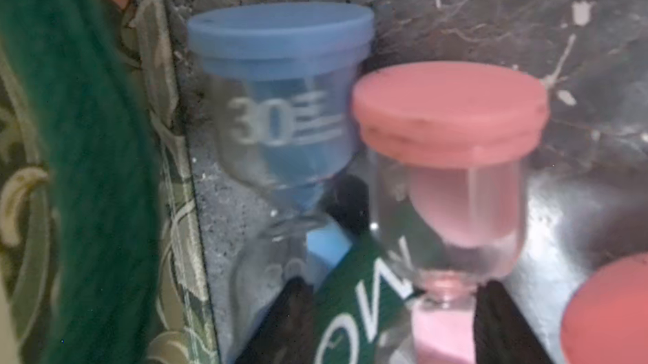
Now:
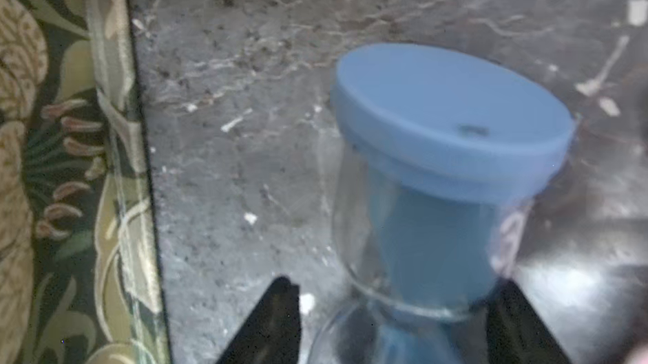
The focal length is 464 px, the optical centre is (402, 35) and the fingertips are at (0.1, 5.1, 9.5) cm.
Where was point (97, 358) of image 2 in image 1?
[156, 343]
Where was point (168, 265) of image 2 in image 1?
[211, 261]
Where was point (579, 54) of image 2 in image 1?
[536, 54]
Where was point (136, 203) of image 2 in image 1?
[184, 205]
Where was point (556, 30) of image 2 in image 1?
[514, 34]
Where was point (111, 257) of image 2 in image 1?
[165, 254]
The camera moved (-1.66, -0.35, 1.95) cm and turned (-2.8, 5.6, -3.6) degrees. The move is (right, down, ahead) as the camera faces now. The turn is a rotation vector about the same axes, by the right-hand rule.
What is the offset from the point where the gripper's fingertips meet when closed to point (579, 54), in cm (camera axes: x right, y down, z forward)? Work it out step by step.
Match in image 1: (536, 54)
Lens distortion: small
With the camera's turn undone = (536, 54) rotated by (2.8, -5.6, 3.6) degrees = (487, 38)
Shift in x = 487 - 579 = -92 px
Pixels from centre = 487 - 402 = 85 px
Depth = (focal length * move right - pixels from centre * move ahead) / shift = (464 * (-1.66) - 85 * 1.95) / (-92) = (-770.24 - 165.75) / (-92) = -935.99 / (-92) = 10.2 cm
Right of the camera = (x - centre x) * depth / focal length = (579 - 402) * 10.2 / 464 = 3.9 cm
Down from the camera = (y - centre y) * depth / focal length = (54 - 35) * 10.2 / 464 = 0.4 cm
From the fingertips = (right, down, depth) - fingertips = (3.9, 0.4, 10.2) - (0.1, 5.1, 9.5) = (3.8, -4.7, 0.7) cm
If I closed now, would that point be between the fingertips? no
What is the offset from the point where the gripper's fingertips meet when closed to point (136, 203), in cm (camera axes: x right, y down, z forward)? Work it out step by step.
Match in image 1: (184, 205)
Lens distortion: small, but non-square pixels can throw off triangulation
Depth ≈ 13.3 cm
Right of the camera ≈ -7.6 cm
Down from the camera ≈ 4.5 cm
From the fingertips = (right, down, depth) - fingertips = (-7.6, 4.5, 13.3) - (0.1, 5.1, 9.5) = (-7.7, -0.6, 3.8) cm
If I closed now, would that point be between the fingertips? no
